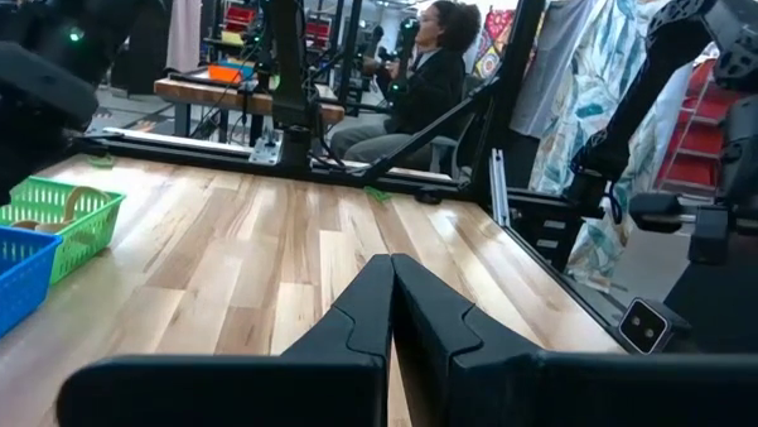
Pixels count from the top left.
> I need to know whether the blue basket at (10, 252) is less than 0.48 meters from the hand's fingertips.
Yes
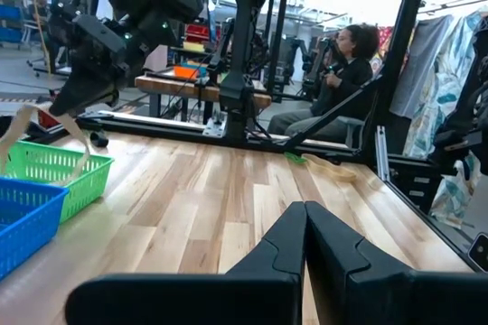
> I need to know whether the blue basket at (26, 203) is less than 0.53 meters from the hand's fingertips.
Yes
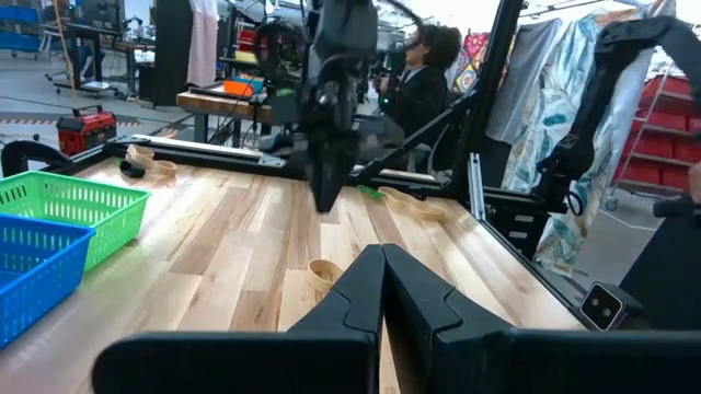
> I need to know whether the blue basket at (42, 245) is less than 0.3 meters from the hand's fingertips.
No
